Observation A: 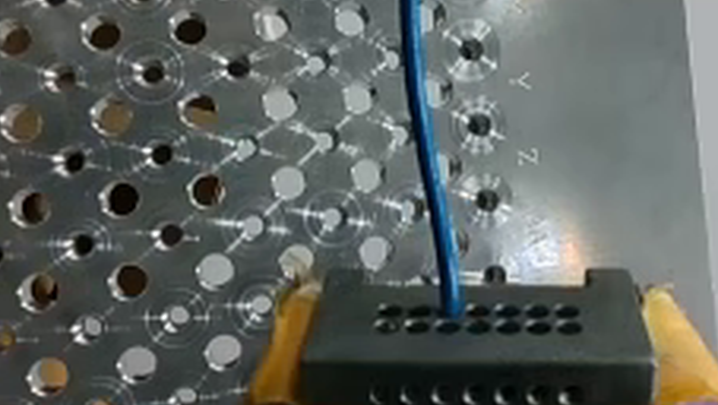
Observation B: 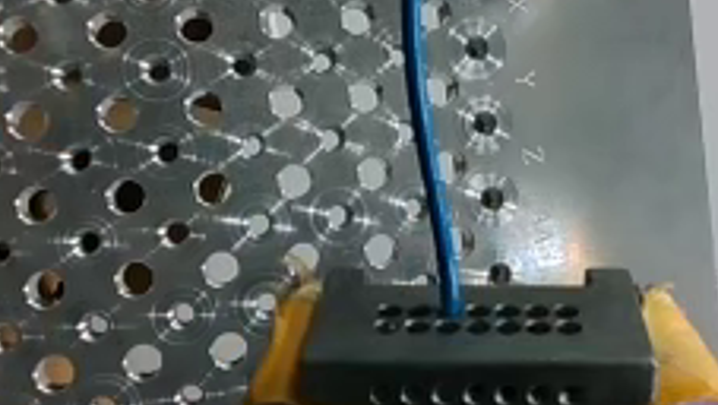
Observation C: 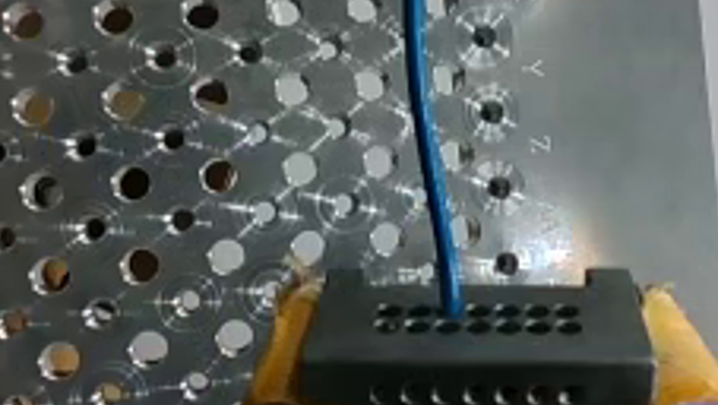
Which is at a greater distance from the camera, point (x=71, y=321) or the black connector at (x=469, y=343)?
Point (x=71, y=321)

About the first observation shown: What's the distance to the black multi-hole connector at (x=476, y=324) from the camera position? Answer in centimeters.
11.4 centimetres

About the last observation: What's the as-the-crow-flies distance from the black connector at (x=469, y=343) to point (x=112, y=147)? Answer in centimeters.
14.8 centimetres

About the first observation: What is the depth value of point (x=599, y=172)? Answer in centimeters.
25.1 centimetres

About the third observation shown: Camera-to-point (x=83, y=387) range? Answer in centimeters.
23.5 centimetres

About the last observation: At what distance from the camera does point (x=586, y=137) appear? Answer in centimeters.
24.9 centimetres

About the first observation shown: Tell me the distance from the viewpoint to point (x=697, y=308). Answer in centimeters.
25.3 centimetres

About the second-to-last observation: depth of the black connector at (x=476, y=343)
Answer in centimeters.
10.7 centimetres

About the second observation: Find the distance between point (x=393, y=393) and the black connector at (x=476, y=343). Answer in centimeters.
1.1 centimetres

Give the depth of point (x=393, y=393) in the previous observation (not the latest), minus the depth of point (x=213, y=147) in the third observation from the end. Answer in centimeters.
-13.3 centimetres

